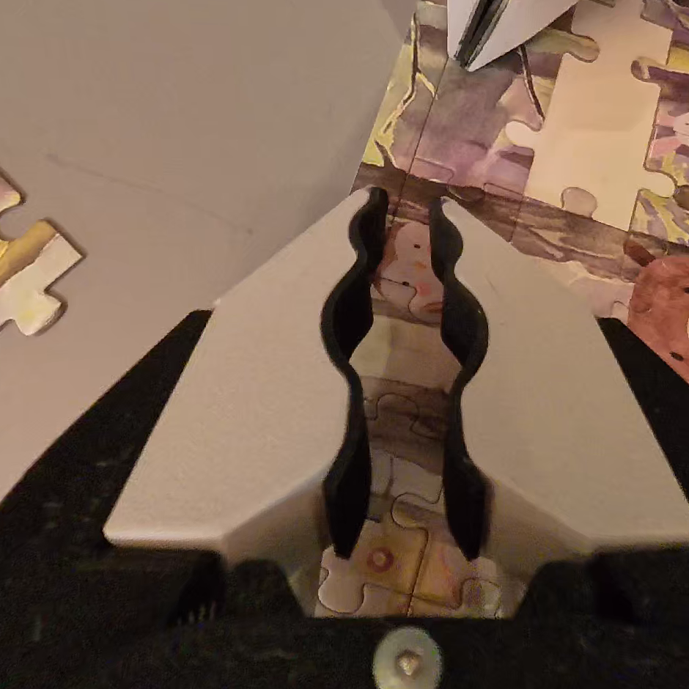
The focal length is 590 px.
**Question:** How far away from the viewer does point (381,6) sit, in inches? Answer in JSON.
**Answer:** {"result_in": 6.1}

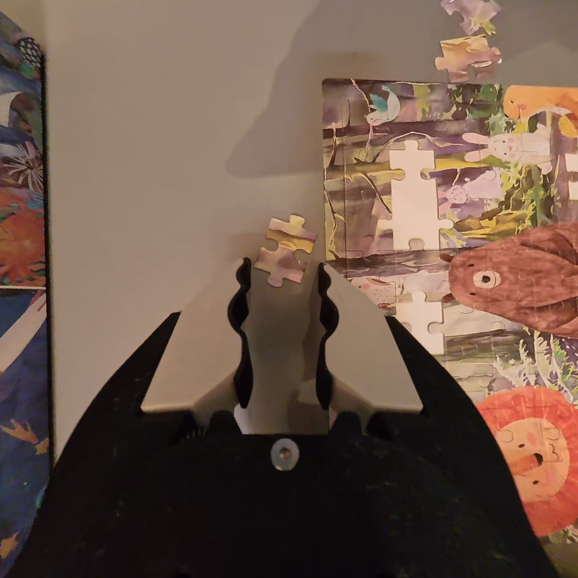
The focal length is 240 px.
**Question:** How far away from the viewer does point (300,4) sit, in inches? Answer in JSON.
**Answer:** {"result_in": 6.5}

